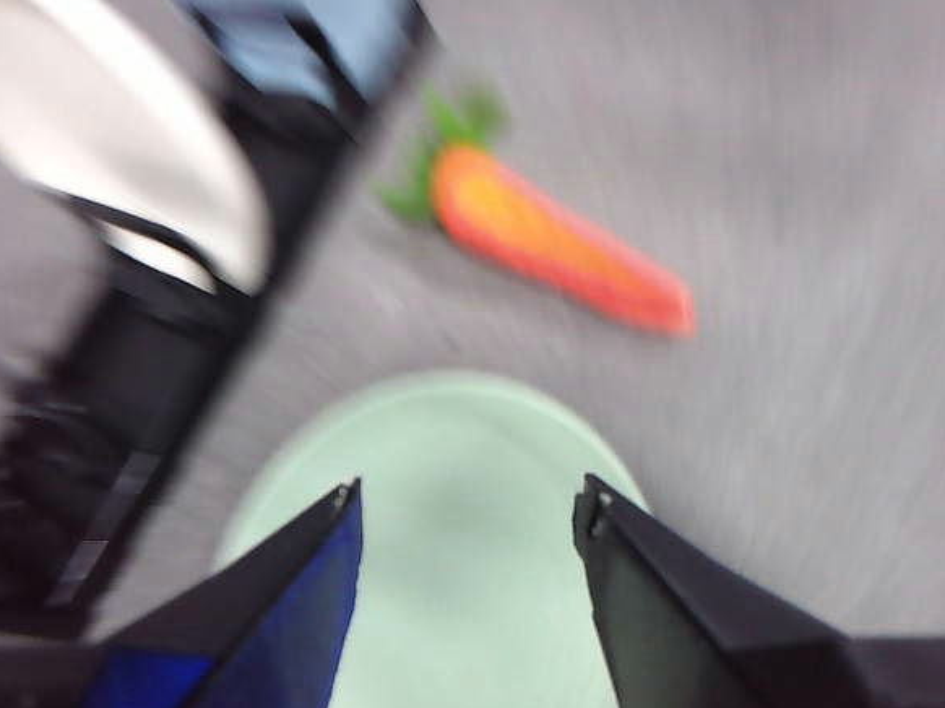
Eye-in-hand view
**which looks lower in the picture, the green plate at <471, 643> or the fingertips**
The green plate at <471, 643> is lower in the picture.

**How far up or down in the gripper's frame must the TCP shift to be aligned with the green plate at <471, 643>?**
Shift 15 centimeters down.

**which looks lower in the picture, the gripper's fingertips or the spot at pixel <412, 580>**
The spot at pixel <412, 580> is lower in the picture.

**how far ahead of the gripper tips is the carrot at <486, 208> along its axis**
22 centimeters more.

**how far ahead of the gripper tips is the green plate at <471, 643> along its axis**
13 centimeters more.

